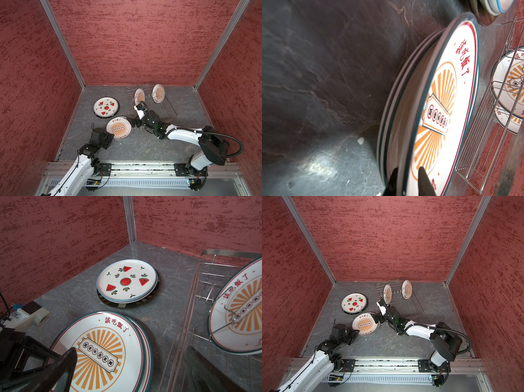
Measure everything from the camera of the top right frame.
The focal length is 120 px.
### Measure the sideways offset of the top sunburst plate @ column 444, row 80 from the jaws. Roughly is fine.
Should be 4 cm right.

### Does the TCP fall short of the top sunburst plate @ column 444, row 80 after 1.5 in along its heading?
yes

